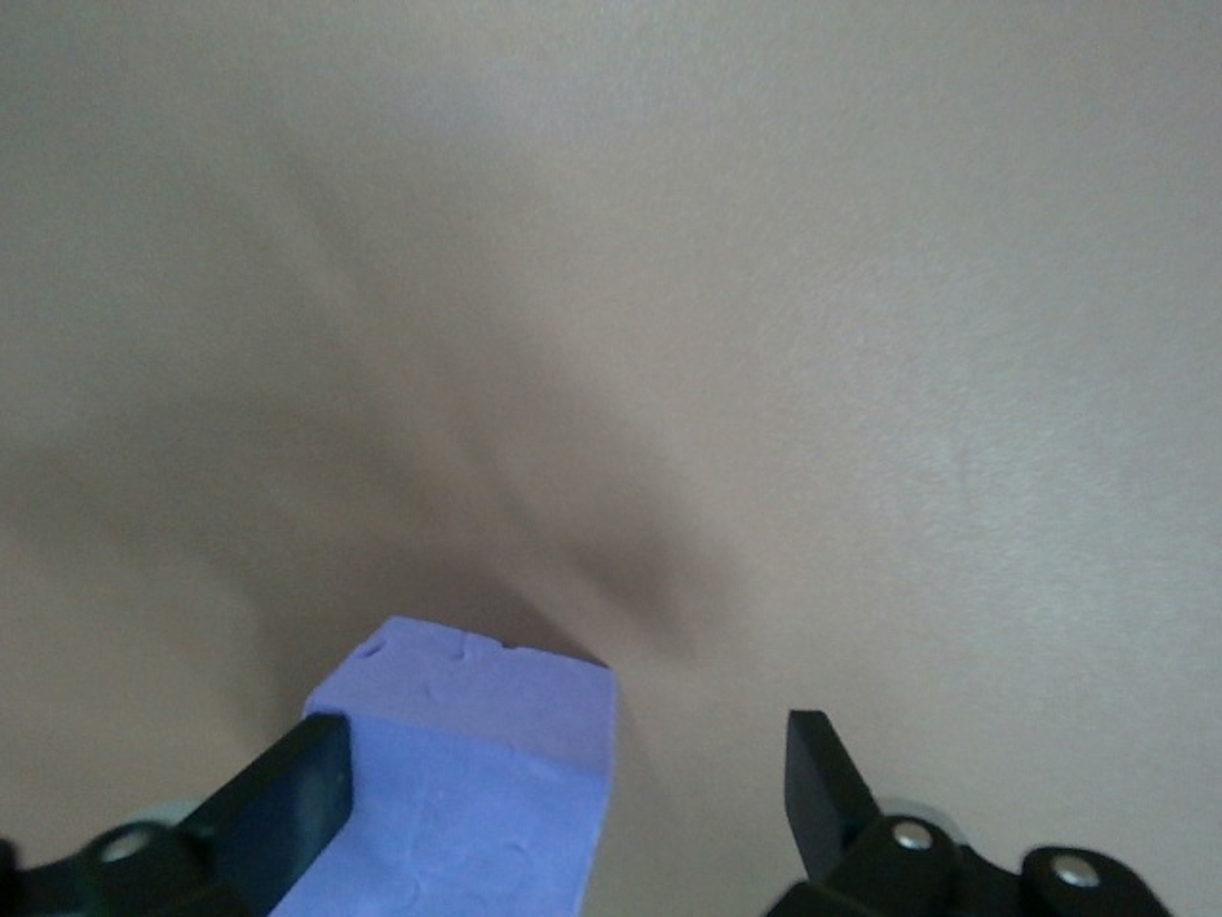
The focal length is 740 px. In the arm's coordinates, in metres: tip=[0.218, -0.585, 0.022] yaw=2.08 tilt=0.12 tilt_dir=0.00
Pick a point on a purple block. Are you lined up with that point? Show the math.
Purple block: at (482, 740)
Spot straight below the gripper: (570, 746)
Offset right in the image ≈ -0.014 m
Offset up in the image ≈ 0.014 m
Image right, in the arm's axes = (cos(yaw), sin(yaw)) = (cos(2.08), sin(2.08)) = (-0.487, 0.873)
Image up, in the arm's axes = (-sin(yaw), cos(yaw)) = (-0.873, -0.487)
Move = offset right * image right + offset up * image up = -0.014 * (-0.487, 0.873) + 0.014 * (-0.873, -0.487) = (-0.005, -0.019) m
Target = tip + move = (0.218, -0.585) + (-0.005, -0.019) = (0.213, -0.604) m
Length of the move = sqrt((-0.005)^2 + (-0.019)^2) = 0.01965 m
Lined up (within 0.02 m)? 0.01965 < 0.02, so yes
